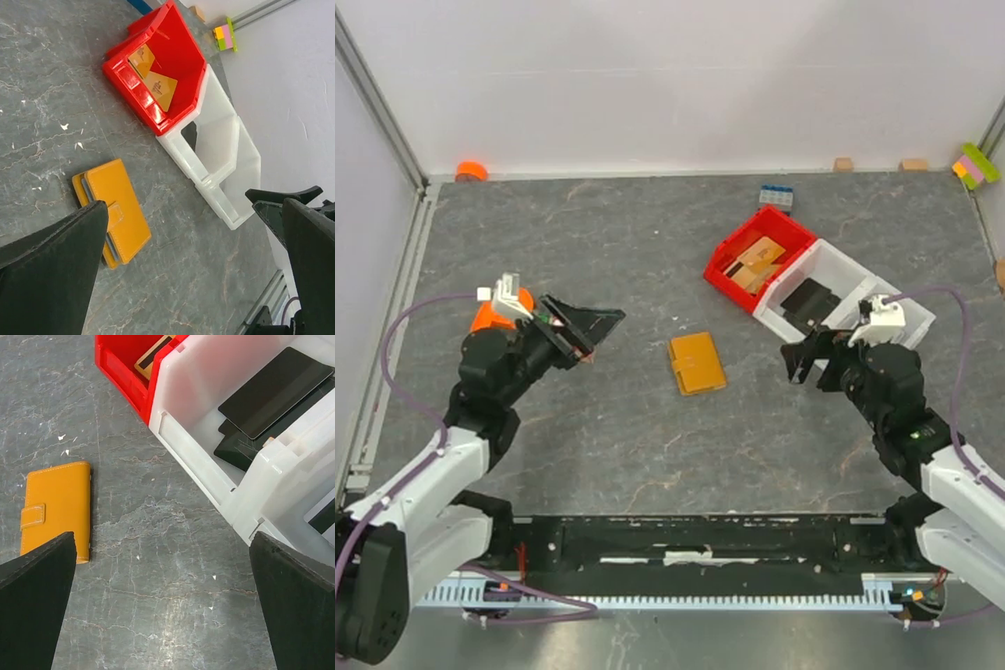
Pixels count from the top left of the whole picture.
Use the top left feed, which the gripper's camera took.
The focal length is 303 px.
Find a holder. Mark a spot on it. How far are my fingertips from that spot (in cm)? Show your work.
Where the fingertips would meet: pixel (193, 206), depth ~ 14.9 cm
Holder: pixel (116, 210), depth ~ 32.0 cm
Forward = object depth - fingertip depth = 32.0 - 14.9 = 17.1 cm
Right of the fingertips ~ -8.4 cm
Down from the fingertips ~ 2.6 cm
Distance = sqrt(forward**2 + right**2 + down**2) = sqrt(17.1**2 + (-8.4)**2 + 2.6**2) = 19.2 cm
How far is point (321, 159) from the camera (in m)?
0.797
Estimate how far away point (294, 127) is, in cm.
82.7
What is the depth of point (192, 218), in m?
0.499
